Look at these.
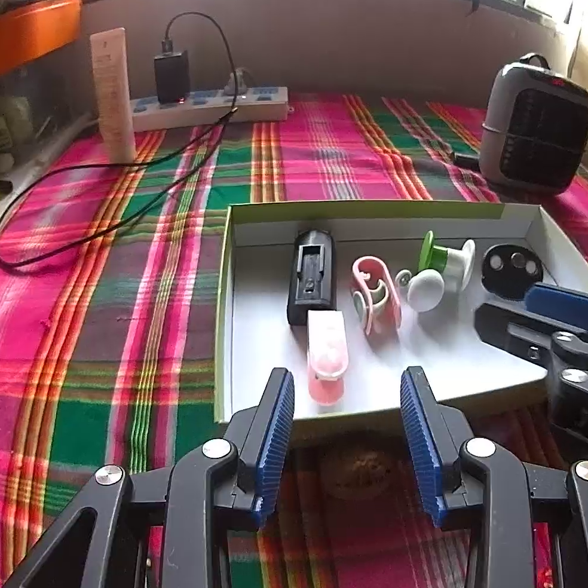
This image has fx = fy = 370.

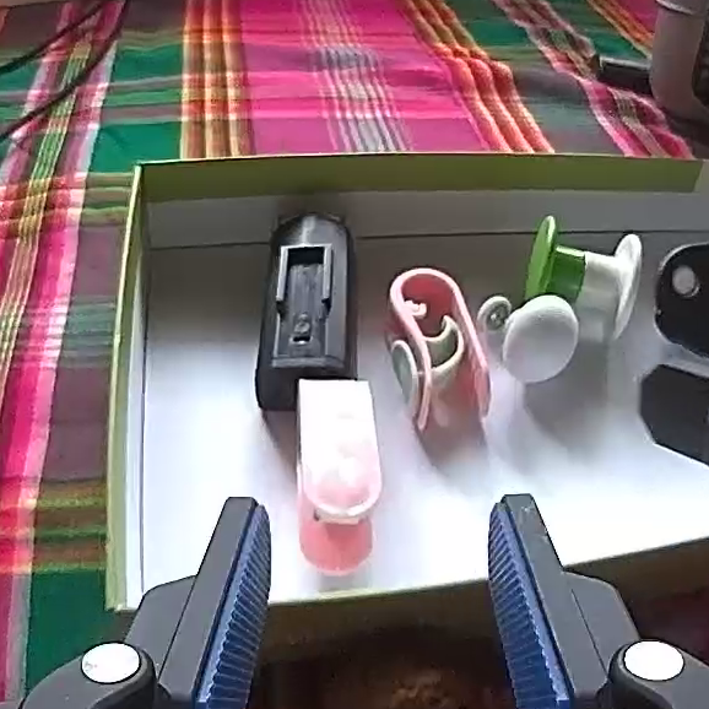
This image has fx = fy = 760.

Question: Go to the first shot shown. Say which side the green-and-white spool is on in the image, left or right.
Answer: right

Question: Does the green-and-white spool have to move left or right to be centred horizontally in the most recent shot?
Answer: left

